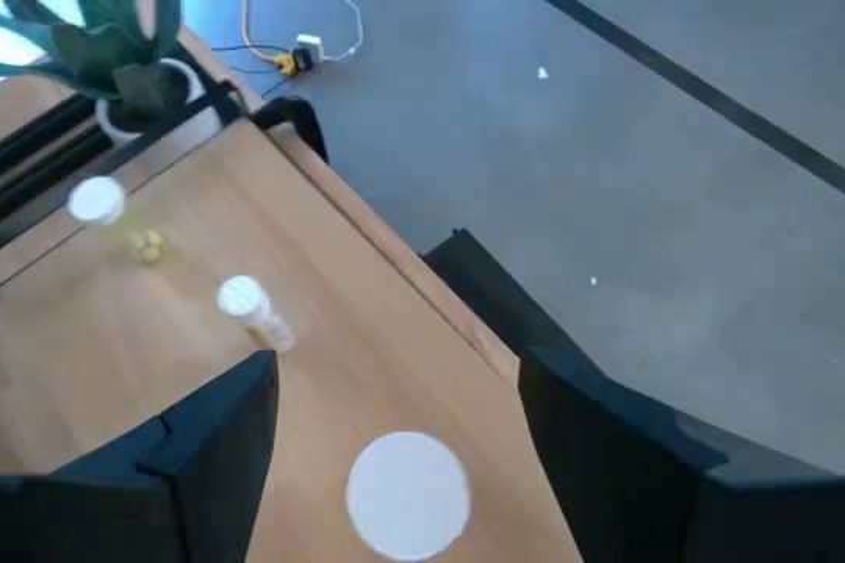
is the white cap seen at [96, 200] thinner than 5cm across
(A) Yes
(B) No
A
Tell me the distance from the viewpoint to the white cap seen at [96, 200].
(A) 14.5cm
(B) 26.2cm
B
